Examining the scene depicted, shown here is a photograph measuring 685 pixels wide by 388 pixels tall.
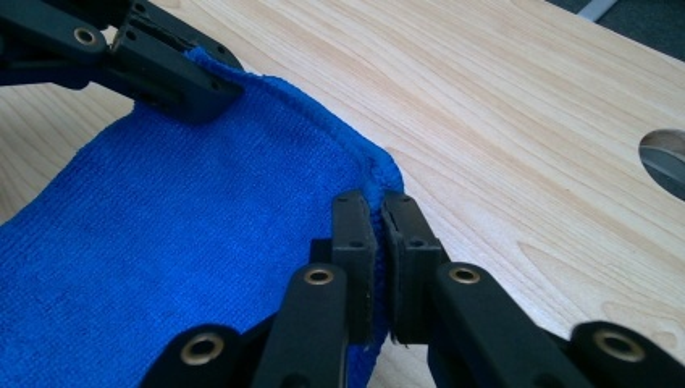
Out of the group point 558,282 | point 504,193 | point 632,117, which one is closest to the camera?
point 558,282

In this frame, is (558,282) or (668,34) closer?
(558,282)

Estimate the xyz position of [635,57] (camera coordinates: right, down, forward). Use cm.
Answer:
(18.9, -8.8, 22.4)

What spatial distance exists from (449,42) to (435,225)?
5.20 inches

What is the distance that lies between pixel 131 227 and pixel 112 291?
0.023 meters

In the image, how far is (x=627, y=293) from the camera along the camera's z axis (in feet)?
0.483

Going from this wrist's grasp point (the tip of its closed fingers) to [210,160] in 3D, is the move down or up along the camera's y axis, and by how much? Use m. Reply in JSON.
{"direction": "up", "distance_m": 0.019}

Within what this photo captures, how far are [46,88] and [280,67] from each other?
0.422 feet

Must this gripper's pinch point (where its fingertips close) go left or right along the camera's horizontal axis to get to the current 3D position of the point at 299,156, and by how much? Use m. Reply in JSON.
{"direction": "left", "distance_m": 0.024}

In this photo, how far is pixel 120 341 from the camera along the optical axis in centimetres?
10.9

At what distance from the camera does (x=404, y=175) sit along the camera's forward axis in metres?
0.173

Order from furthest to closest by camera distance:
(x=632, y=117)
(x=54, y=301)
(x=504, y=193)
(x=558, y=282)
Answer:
(x=632, y=117) → (x=504, y=193) → (x=558, y=282) → (x=54, y=301)

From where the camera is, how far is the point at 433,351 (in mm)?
73

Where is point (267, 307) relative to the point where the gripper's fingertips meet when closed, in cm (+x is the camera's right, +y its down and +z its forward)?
(-3.5, 3.3, 0.9)

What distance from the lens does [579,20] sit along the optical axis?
243 mm

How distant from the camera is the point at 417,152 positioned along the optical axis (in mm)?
180

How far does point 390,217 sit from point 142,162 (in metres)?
0.098

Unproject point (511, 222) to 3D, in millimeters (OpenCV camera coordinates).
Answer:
(78, 13, 162)

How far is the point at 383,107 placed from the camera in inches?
7.68

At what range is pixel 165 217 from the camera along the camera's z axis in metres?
0.133

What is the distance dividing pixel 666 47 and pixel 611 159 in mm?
1612

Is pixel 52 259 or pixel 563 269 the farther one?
pixel 563 269

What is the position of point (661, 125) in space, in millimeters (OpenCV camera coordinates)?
(179, -38, 195)

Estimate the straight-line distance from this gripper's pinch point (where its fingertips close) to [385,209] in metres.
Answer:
0.019

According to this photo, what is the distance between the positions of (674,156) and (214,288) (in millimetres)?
254

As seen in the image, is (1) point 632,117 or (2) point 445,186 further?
(1) point 632,117

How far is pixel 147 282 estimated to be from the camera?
12.3cm
